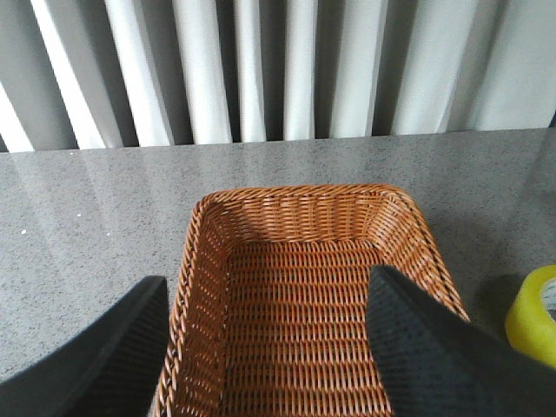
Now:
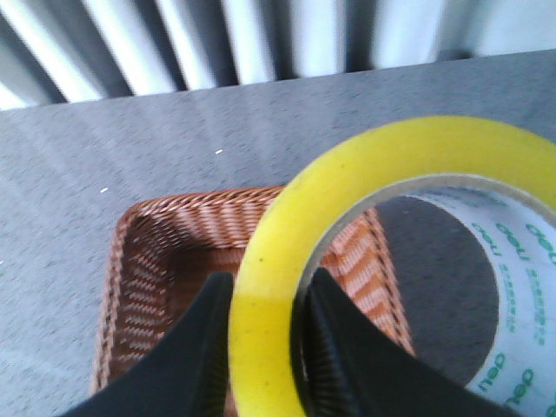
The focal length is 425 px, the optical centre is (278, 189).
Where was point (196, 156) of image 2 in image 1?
[250, 184]
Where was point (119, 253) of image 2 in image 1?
[196, 228]
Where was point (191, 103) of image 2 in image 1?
[245, 150]
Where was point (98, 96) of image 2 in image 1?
[167, 143]
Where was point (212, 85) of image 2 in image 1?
[262, 140]
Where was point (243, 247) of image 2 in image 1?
[294, 241]
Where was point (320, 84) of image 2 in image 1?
[352, 142]
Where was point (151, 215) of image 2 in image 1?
[223, 203]
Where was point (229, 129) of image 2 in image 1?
[278, 168]
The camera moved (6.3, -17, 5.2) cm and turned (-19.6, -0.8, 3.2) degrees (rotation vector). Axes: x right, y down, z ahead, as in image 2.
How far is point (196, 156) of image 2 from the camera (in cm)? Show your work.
Match in image 1: (250, 184)
Lens distortion: small
Corrected for the turn = (250, 184) rotated by (19.6, 0.8, -3.2) degrees = (250, 34)
Shift in y = 34 - 156 = -122 px
Pixels from centre = 34 - 189 = -155 px
Depth = (focal length · move down - pixels from centre · move ahead) / shift = (425 · (-17) - (-155) · 5.2) / (-122) = (-7225 - (-806)) / (-122) = -6419 / (-122) = 52.6 cm
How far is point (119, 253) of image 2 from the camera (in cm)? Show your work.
Match in image 1: (196, 228)
Lens distortion: small
Corrected for the turn = (196, 228) rotated by (19.6, 0.8, -3.2) degrees = (198, 85)
Shift in y = 85 - 253 = -168 px
Pixels from centre = 85 - 189 = -104 px
Depth = (focal length · move down - pixels from centre · move ahead) / shift = (425 · (-17) - (-104) · 5.2) / (-168) = (-7225 - (-540.8)) / (-168) = -6684.2 / (-168) = 39.8 cm
